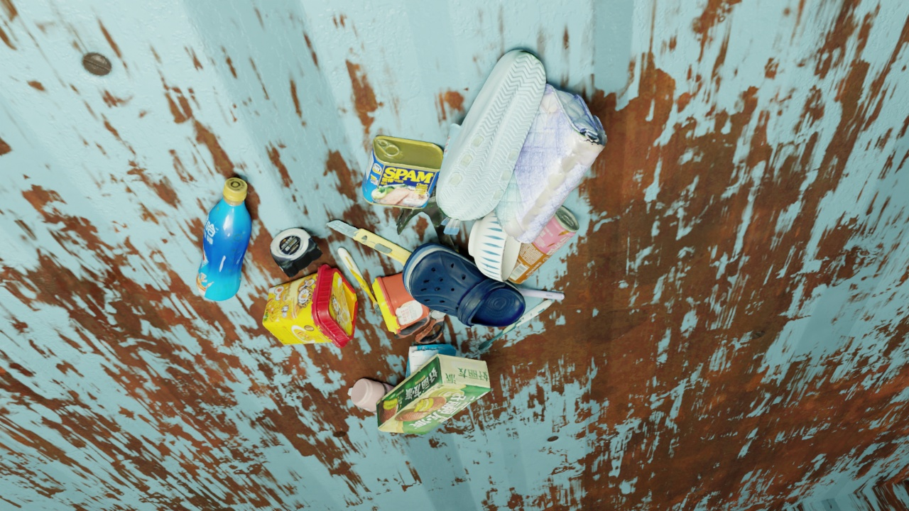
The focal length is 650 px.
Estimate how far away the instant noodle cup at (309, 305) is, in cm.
107.2
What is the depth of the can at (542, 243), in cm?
108.4
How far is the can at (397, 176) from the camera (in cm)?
91.7
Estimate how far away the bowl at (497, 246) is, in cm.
102.2
